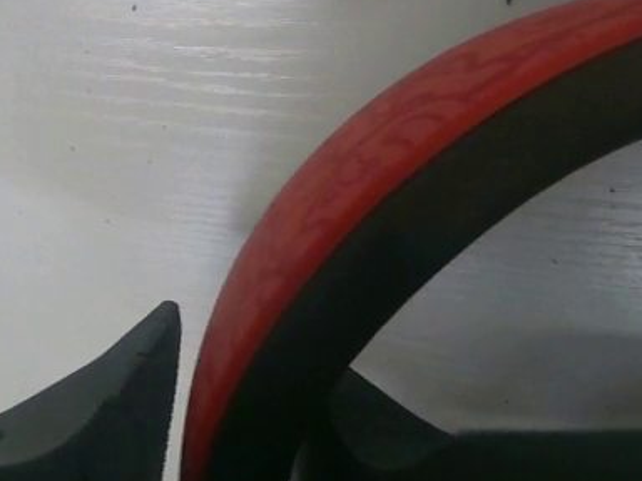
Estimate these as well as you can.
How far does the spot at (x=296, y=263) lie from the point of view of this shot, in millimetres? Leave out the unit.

82

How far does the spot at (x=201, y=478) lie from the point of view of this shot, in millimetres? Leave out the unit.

90

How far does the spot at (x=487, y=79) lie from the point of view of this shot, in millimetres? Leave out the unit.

77

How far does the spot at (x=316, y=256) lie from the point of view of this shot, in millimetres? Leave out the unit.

79

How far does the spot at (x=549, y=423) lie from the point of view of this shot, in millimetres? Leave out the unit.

177

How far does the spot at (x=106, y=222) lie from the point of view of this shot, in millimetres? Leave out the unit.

172

